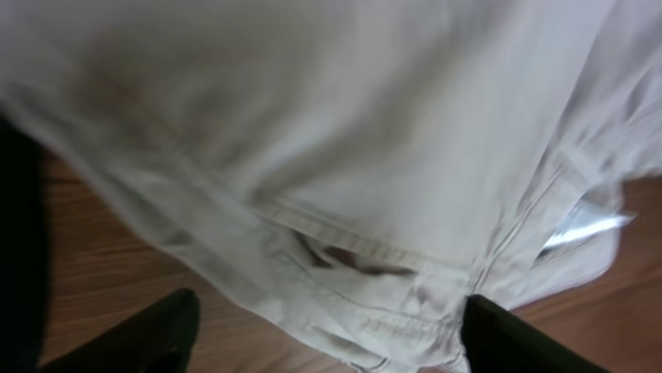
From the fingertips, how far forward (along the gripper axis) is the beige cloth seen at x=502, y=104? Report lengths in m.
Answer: 0.08 meters from the fingertips.
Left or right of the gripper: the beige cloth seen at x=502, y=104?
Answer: For the beige cloth seen at x=502, y=104, it's right.
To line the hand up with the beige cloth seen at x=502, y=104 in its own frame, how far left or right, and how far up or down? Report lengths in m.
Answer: It's 0.08 meters to the right and 0.04 meters up.
